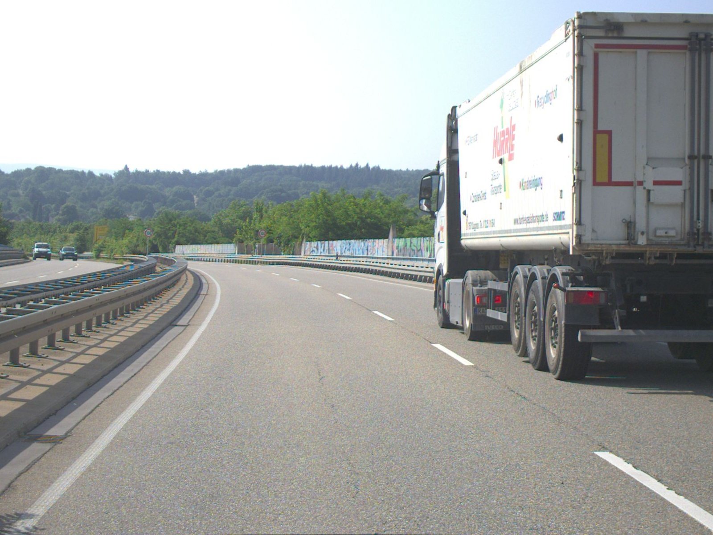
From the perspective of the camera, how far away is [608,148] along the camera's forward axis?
1462 centimetres

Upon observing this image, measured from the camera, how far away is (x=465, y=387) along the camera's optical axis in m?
16.1

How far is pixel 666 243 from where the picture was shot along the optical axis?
1456 centimetres

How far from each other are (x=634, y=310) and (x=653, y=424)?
7.43 ft

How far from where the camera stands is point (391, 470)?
10183 mm

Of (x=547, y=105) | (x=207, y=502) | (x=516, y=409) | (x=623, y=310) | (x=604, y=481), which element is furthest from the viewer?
(x=547, y=105)

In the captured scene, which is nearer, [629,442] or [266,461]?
[266,461]

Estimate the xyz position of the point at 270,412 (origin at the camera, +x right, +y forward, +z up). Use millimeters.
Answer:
(-765, 13637, -1289)

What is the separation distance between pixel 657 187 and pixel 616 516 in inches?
255

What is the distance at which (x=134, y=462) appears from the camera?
1047cm

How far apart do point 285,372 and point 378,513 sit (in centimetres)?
917

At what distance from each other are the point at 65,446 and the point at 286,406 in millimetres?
3250

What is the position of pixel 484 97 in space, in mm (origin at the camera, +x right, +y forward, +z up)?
(1986, 23692, 2608)

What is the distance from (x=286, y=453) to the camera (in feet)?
36.2

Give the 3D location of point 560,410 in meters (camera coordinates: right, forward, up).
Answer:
(1.87, 14.04, -1.30)

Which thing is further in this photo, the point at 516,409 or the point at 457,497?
the point at 516,409

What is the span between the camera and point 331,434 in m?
12.1

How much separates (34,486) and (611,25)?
7.64 m

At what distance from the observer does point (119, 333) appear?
74.5 ft

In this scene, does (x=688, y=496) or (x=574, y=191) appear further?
(x=574, y=191)

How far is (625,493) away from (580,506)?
563 mm

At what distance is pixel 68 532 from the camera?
8.07 metres

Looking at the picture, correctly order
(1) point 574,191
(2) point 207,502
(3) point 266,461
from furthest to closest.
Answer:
(1) point 574,191 > (3) point 266,461 > (2) point 207,502
